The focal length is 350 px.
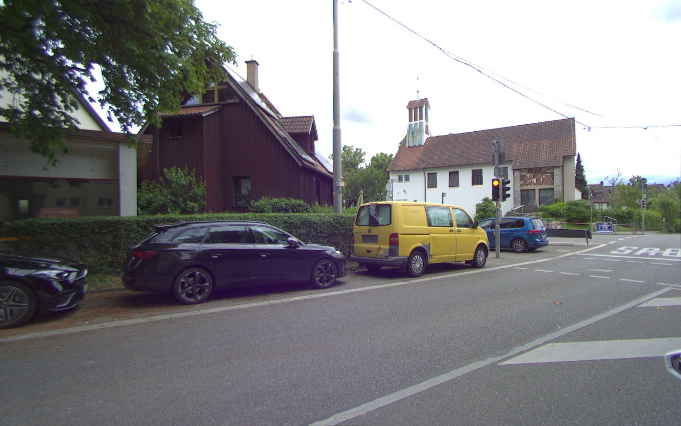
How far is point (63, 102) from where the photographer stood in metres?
8.00

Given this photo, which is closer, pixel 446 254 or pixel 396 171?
pixel 446 254

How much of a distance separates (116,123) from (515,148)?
49161 mm

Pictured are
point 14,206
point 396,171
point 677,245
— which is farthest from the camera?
point 396,171

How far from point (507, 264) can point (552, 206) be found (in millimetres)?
31832

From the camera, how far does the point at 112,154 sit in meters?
12.3

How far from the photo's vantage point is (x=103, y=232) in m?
7.72

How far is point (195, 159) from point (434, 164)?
42714 mm

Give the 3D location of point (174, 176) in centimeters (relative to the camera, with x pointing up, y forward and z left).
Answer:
(152, 1402, 676)

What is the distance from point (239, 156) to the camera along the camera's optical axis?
54.1ft

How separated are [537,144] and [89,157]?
49.2 meters

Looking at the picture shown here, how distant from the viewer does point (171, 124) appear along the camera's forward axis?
626 inches

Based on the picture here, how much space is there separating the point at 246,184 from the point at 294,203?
18.3 feet

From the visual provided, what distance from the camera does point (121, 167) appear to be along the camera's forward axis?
12046 mm

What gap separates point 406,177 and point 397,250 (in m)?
52.4

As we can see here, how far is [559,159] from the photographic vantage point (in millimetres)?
42406

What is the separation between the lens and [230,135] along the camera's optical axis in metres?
16.6

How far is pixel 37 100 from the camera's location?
7765 millimetres

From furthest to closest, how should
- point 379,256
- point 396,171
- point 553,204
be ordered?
point 396,171
point 553,204
point 379,256

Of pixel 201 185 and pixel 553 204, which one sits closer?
pixel 201 185

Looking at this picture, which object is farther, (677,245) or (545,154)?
(545,154)

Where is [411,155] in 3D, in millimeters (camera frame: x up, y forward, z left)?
(9178, 55790, -11018)

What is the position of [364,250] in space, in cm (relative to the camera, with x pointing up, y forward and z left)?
(-90, 946, -57)
